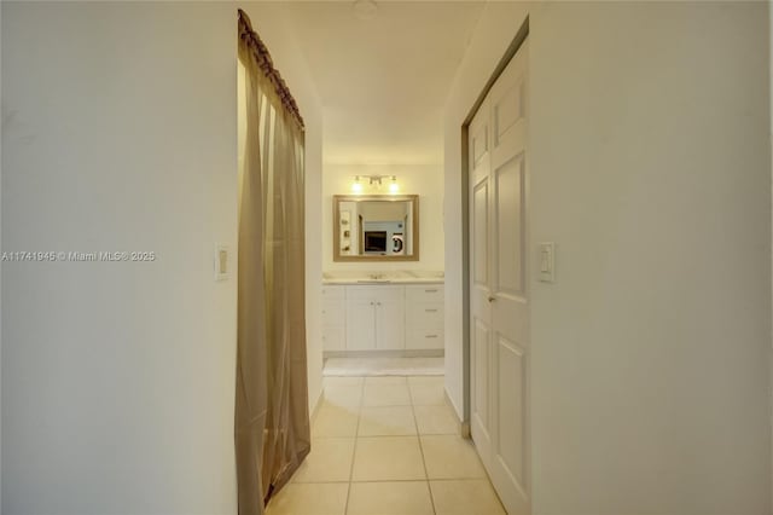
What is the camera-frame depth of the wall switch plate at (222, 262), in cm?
97.8
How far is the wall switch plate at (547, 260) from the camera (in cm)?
102.1
